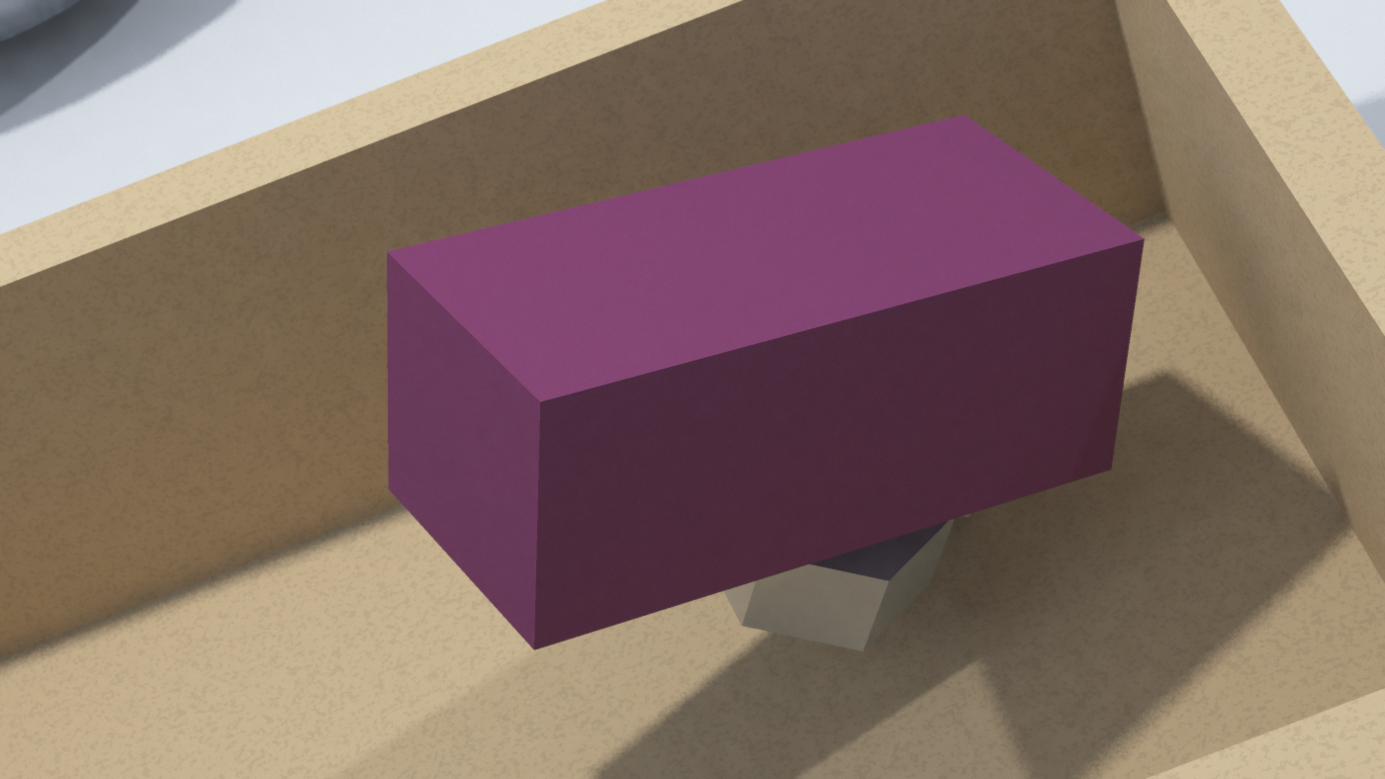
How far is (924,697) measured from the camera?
45.1cm

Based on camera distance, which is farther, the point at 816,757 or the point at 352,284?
the point at 352,284

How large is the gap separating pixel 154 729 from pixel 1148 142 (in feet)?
0.630

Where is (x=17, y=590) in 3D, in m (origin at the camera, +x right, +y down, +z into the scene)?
(-0.115, 0.034, 0.509)

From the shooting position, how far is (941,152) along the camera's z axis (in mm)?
441

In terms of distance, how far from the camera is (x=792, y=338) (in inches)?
15.53

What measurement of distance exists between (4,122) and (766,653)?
26.0 cm

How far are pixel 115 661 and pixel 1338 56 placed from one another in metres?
0.239

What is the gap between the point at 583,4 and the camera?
614mm

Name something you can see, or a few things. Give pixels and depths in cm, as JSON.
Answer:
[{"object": "block", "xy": [752, 371], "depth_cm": 39.3}]

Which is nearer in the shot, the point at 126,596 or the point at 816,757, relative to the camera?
the point at 816,757

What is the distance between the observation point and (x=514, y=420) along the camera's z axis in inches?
15.14

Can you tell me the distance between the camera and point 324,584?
50.7 centimetres

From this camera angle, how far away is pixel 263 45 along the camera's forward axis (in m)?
0.638

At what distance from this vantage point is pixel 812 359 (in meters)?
0.398

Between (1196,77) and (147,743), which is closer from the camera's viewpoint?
(1196,77)

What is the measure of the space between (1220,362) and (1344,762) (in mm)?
160

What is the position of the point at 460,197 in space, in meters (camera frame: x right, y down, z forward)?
(-0.037, -0.031, 0.479)
